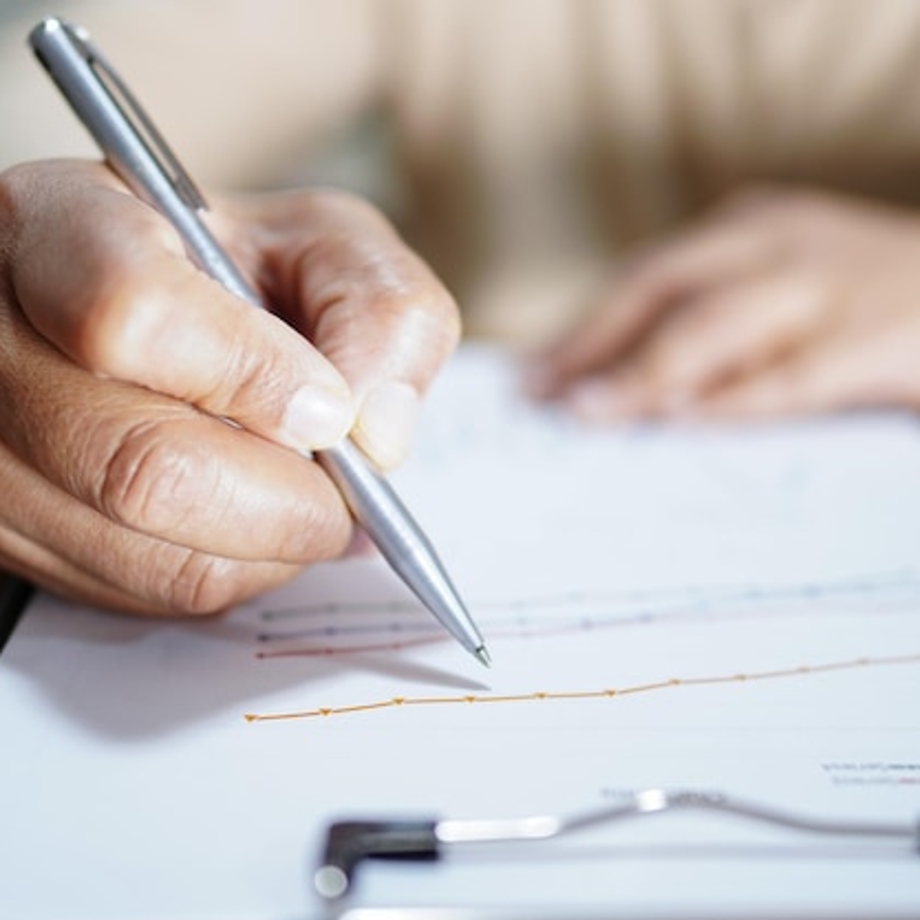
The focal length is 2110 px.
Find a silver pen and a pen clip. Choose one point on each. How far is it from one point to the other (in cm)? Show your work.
Silver pen: pixel (182, 212), depth ≈ 34.3 cm
Pen clip: pixel (133, 115), depth ≈ 35.6 cm
Gap in the image plane ≈ 2.0 cm
Depth gap = 35.6 − 34.3 = 1.3 cm
Straight-line distance = √(gap in the image plane² + depth gap²) = √(2.0² + 1.3²) = 2.4 cm
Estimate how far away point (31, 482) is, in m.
0.34
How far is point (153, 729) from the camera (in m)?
0.31
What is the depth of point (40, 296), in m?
0.31
